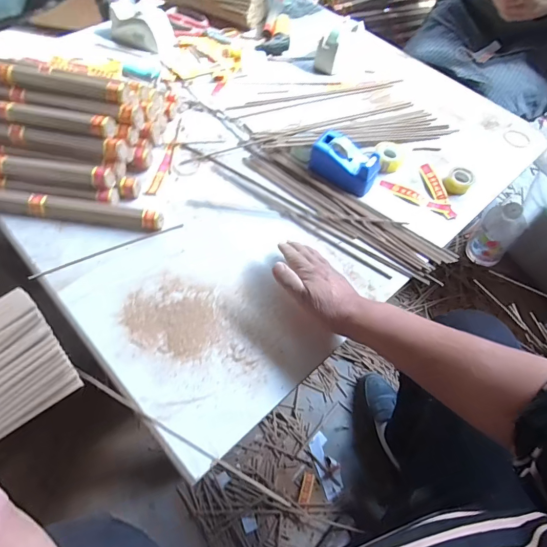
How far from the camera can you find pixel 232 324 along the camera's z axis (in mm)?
460

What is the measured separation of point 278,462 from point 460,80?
0.85 metres

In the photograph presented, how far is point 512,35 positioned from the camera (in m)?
0.81

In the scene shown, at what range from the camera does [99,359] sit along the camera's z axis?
0.43 meters

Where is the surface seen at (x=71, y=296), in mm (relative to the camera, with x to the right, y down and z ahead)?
(-241, 28, 467)

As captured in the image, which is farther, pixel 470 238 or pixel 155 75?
pixel 470 238

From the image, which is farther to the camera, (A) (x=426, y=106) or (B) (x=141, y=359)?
(A) (x=426, y=106)

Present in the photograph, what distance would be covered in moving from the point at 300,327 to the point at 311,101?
17.77 inches

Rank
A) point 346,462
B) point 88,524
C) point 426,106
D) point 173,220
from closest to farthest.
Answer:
point 88,524 < point 173,220 < point 426,106 < point 346,462

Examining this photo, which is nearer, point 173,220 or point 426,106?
point 173,220

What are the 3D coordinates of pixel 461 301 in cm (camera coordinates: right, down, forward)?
(47.7, 7.3, 95.8)

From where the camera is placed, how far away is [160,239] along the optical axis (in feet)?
1.71

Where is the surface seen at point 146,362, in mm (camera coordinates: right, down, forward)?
(-142, 100, 432)

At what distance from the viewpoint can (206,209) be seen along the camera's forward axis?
1.816 feet

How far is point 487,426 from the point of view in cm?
30.8

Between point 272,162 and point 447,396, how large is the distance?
0.41 m

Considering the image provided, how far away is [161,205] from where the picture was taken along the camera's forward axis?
0.55m

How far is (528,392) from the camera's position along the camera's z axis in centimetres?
27.7

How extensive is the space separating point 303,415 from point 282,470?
0.12 metres

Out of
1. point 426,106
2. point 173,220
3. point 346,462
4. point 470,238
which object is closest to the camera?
point 173,220

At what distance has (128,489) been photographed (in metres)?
0.73

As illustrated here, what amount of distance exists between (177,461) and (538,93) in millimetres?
962

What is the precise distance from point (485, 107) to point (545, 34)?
0.24 metres
